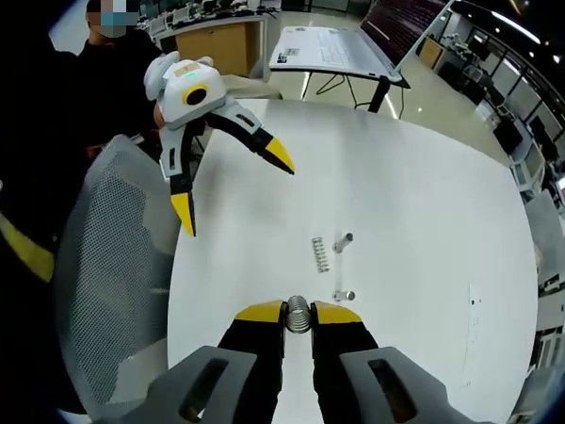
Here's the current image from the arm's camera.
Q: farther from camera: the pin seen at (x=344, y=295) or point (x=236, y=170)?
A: Point (x=236, y=170).
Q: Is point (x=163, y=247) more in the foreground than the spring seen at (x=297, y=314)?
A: No.
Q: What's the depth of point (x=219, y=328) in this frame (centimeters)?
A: 24.6 centimetres.
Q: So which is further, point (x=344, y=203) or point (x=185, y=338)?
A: Point (x=344, y=203).
